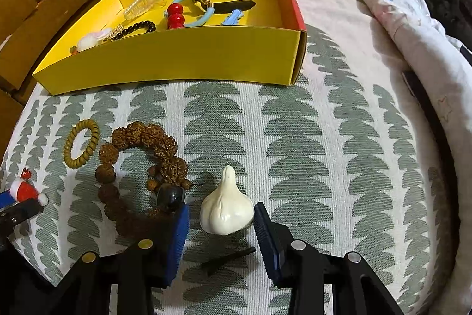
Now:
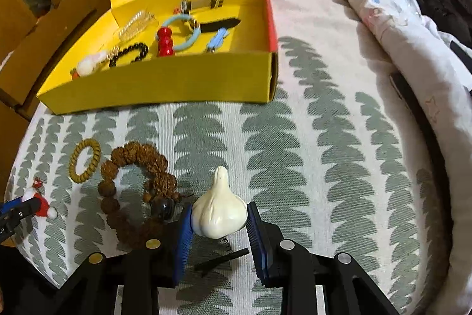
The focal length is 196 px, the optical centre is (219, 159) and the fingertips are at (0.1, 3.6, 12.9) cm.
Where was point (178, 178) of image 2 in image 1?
[189, 164]
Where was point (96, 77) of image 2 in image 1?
[97, 51]
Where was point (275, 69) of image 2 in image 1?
[302, 49]
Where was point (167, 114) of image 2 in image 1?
[177, 92]
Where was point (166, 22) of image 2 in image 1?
[176, 0]
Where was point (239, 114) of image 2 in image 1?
[258, 95]
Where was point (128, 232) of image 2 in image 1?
[129, 224]
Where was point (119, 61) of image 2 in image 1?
[124, 37]
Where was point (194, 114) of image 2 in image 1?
[208, 94]
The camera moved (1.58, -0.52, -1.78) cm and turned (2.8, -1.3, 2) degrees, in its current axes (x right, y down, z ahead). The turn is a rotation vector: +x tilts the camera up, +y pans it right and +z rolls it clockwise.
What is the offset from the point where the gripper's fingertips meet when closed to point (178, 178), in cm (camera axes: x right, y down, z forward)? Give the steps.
In image 1: (189, 164)
Lens distortion: small
With the camera's turn undone = (189, 164) rotated by (-2.8, 1.3, -2) degrees = (194, 175)
Parallax in x = 194 - 178 = 16 px
Pixels from centre = 194 - 219 = -25 px
Depth = (focal length × move right - pixels from centre × move ahead) / parallax = (196 × 1.58 - (-25) × (-1.78)) / 16 = (309.68 - 44.5) / 16 = 265.18 / 16 = 16.6 cm
Right of the camera = (x - centre x) × depth / focal length = (178 - 219) × 16.6 / 196 = -3.5 cm
Down from the camera = (y - centre y) × depth / focal length = (178 - 159) × 16.6 / 196 = 1.6 cm
Offset = (right, down, depth) - fingertips = (-3.5, 1.6, 16.6) - (0.1, 3.6, 12.9) = (-3.6, -2.0, 3.7) cm
If I closed now, would that point be between the fingertips? no
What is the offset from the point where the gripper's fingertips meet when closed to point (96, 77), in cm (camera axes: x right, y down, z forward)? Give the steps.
In image 1: (97, 51)
Lens distortion: too large to triangulate
Depth by eye ≈ 16.3 cm
Right of the camera ≈ -12.9 cm
Down from the camera ≈ -8.5 cm
Offset = (right, down, depth) - fingertips = (-12.9, -8.5, 16.3) - (0.1, 3.6, 12.9) = (-13.0, -12.1, 3.4) cm
If I closed now, would that point be between the fingertips? no
